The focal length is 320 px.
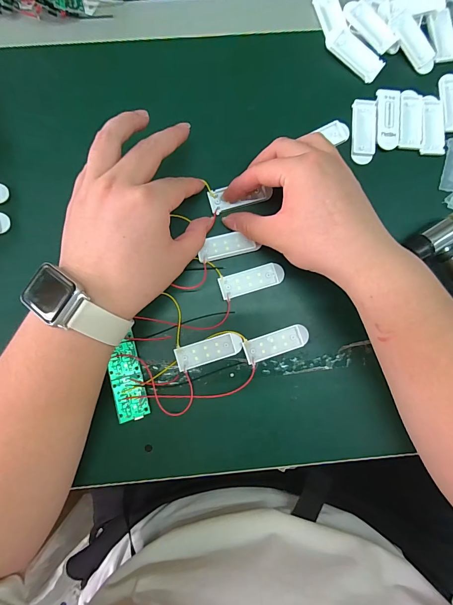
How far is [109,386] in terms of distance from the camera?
26.0 centimetres

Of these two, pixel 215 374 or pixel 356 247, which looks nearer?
pixel 356 247

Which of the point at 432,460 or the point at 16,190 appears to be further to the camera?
the point at 16,190

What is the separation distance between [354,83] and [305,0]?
0.094 metres

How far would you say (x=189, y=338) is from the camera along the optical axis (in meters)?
0.283

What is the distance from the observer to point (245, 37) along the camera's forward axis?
0.302 m

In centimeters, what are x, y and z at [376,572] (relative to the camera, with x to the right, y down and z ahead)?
(12.7, 22.8, 27.4)

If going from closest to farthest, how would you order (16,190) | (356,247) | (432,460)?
(356,247), (432,460), (16,190)

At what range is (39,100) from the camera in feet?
0.967

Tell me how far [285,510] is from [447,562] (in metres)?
0.223

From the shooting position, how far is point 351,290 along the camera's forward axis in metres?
0.228

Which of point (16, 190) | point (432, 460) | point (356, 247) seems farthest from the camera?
point (16, 190)

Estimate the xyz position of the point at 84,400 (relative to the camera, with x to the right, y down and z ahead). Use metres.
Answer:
(-0.102, 0.070, 0.233)

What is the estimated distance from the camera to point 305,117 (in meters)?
0.297

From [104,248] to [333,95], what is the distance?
25.5 cm

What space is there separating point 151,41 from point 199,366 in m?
0.296

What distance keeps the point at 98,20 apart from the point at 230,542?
19.44 inches

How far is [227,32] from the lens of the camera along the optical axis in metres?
0.301

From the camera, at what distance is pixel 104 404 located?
0.260m

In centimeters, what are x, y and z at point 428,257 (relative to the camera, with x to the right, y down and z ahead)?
(17.2, -3.8, 27.6)

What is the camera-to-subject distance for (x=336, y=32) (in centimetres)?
30.0
